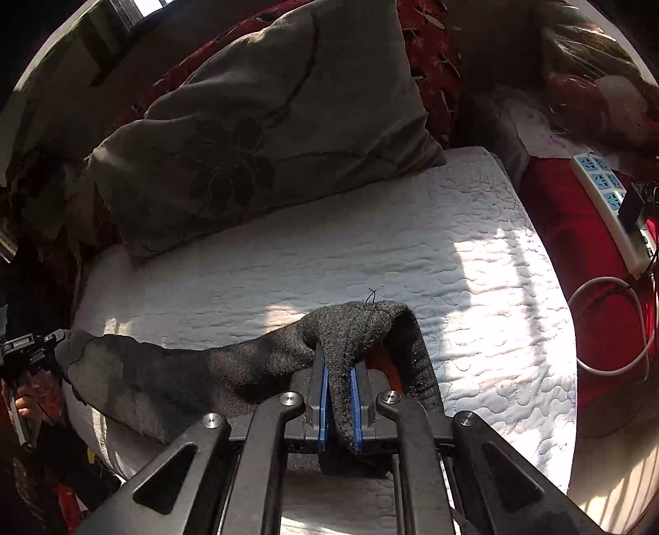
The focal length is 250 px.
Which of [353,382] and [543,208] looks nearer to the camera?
[353,382]

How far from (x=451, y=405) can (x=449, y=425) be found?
151 mm

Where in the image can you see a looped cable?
(618, 325)

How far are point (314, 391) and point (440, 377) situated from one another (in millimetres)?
162

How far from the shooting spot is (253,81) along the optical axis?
0.701 feet

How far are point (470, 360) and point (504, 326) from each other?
0.050m

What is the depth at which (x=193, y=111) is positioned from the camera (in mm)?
243

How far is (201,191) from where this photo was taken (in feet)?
1.112

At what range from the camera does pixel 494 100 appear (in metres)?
0.391

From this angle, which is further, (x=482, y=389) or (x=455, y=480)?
(x=482, y=389)

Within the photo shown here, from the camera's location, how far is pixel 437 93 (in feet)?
0.967

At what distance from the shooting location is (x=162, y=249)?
0.401 meters

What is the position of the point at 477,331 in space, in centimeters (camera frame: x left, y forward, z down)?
(-13.4, 20.9, 4.6)

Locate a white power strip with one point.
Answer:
(610,206)

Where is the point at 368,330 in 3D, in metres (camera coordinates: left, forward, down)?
(-0.016, 0.121, 0.023)

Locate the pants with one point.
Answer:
(172, 371)

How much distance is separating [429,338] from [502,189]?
235mm

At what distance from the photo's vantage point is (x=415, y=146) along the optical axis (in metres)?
0.293

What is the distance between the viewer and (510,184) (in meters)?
0.280

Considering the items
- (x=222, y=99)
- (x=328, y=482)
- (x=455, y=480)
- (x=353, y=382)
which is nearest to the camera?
(x=455, y=480)
